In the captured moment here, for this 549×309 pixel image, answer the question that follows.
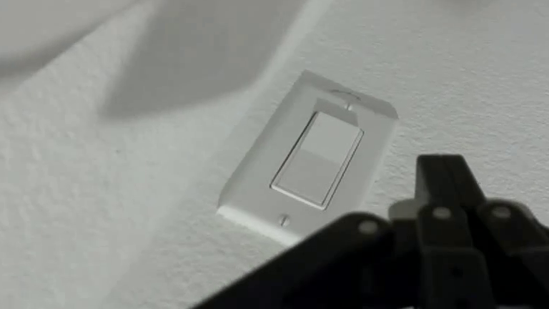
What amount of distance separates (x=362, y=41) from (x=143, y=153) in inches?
7.08

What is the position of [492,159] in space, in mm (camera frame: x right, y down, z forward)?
(140, 3, 322)

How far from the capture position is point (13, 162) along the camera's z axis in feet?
0.964

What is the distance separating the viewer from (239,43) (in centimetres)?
36.5

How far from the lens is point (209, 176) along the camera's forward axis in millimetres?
300

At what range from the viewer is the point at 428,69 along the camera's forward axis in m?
0.372

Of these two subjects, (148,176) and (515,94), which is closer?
(148,176)

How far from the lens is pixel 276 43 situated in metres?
0.372

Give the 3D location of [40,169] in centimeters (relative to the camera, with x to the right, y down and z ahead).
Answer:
(-12.1, 0.8, 29.3)

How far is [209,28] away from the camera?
369 mm

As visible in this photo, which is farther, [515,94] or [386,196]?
[515,94]

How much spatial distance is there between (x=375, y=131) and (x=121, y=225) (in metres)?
0.155

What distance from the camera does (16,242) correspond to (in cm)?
26.8

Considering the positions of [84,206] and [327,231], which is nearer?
[327,231]

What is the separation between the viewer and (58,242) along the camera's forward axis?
26.9 cm

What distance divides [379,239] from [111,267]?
0.181 m

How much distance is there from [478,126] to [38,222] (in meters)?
0.264

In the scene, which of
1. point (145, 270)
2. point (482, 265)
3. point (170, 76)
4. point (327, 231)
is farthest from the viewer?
point (170, 76)

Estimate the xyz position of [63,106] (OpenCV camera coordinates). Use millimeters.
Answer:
(-120, -28, 318)

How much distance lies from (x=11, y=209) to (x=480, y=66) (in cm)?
31.4

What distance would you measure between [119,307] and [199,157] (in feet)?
0.300

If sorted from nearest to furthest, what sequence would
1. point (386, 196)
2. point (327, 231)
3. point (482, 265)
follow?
point (482, 265) < point (327, 231) < point (386, 196)

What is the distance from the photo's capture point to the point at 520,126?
34.2 centimetres
